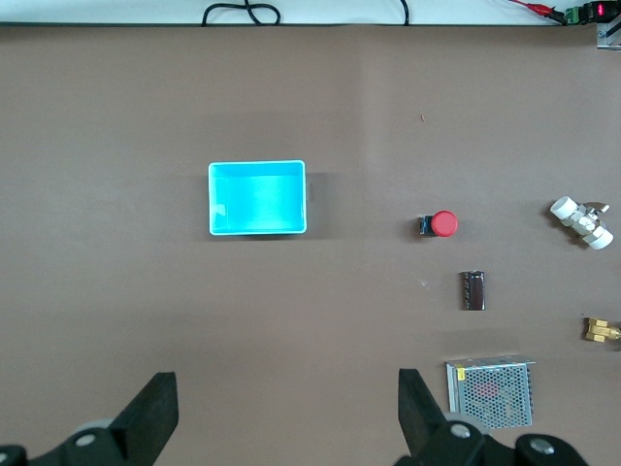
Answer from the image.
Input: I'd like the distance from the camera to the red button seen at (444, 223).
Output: I'd say 545 millimeters.
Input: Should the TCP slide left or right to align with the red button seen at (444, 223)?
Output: Right.
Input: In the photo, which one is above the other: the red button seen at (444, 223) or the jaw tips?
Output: In the photo, the red button seen at (444, 223) is above the jaw tips.
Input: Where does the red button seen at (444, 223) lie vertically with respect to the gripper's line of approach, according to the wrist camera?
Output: Looks like 48 millimeters up.
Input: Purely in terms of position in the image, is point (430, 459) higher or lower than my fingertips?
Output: Point (430, 459) is lower in the image.
